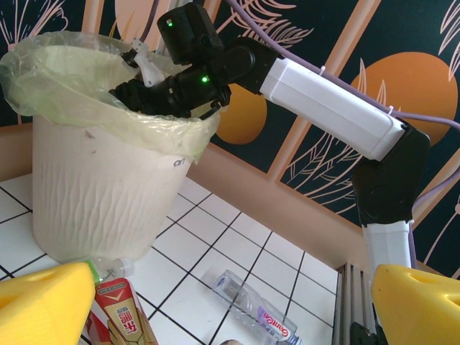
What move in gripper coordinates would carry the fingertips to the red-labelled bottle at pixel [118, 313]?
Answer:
Move the gripper 14.5 centimeters to the left, 25.2 centimeters down and 17.8 centimeters forward.
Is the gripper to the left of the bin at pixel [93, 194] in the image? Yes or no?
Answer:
no
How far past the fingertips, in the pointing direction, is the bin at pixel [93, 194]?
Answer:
26.5 centimeters in the pointing direction.
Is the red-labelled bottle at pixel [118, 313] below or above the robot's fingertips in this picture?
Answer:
In the picture, the red-labelled bottle at pixel [118, 313] is below the robot's fingertips.
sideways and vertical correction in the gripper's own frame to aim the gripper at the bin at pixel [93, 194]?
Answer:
The alignment correction needed for the bin at pixel [93, 194] in the gripper frame is 18.8 centimeters to the left and 12.5 centimeters down.
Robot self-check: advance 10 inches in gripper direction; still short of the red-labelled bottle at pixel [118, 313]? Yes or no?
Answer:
no
